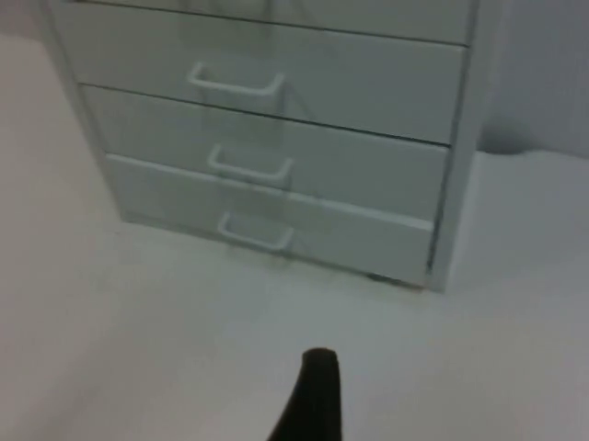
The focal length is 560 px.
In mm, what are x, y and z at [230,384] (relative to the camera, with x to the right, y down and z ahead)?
(-53, 125, 475)

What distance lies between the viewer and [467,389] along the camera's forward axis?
46.2cm

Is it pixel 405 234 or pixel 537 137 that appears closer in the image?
pixel 405 234

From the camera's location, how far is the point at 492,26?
0.325 m

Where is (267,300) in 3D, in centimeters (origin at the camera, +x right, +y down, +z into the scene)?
(-2.5, 6.1, 53.0)

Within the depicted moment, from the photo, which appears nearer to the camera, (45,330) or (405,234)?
(405,234)

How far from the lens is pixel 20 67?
0.832 metres

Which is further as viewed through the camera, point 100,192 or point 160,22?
point 100,192

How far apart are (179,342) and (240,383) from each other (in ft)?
0.232

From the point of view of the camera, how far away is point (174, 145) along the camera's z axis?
0.490 metres

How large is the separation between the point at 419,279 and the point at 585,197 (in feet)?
0.759

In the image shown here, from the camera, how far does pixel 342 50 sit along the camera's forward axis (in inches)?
14.58

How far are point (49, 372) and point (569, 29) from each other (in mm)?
581

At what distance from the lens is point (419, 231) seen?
466 mm

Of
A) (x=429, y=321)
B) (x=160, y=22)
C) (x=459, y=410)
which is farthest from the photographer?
(x=429, y=321)

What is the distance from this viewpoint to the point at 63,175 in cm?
66.3

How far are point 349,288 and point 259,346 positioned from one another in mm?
104

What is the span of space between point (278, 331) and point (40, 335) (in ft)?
0.713

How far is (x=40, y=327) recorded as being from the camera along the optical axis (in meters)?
0.522

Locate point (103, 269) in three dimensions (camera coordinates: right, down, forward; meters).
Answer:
(-0.190, 0.033, 0.565)

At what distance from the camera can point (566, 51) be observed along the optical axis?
22.41 inches

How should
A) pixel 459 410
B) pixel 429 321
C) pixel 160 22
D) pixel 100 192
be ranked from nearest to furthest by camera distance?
pixel 160 22, pixel 459 410, pixel 429 321, pixel 100 192

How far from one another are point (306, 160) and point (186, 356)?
201mm
